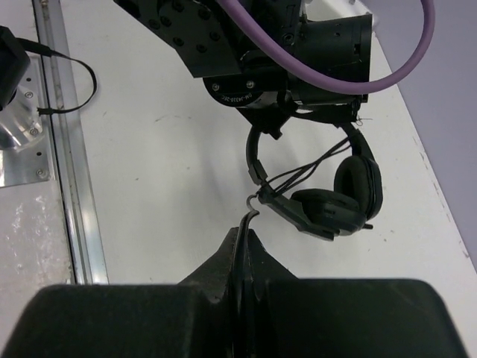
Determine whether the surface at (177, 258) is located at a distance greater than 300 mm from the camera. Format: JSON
{"estimate": true}
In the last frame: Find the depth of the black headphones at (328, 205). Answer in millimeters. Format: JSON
{"estimate_mm": 342}
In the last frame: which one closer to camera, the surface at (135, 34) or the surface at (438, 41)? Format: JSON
{"estimate": "surface at (135, 34)"}
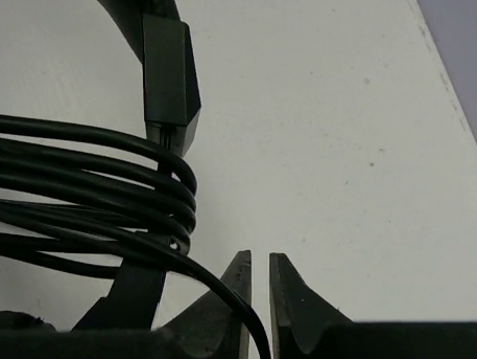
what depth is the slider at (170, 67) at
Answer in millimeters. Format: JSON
{"estimate_mm": 81}
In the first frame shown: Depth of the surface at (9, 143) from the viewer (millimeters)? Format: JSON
{"estimate_mm": 394}
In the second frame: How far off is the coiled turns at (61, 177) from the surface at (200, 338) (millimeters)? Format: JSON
{"estimate_mm": 49}
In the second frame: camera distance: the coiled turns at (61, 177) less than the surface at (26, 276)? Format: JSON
{"estimate": true}
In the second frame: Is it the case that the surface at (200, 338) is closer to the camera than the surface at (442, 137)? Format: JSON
{"estimate": true}
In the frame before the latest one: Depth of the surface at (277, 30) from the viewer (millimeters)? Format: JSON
{"estimate_mm": 175}
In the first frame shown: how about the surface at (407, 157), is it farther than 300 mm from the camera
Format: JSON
{"estimate": true}
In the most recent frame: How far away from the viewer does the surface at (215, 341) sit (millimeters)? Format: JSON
{"estimate_mm": 71}
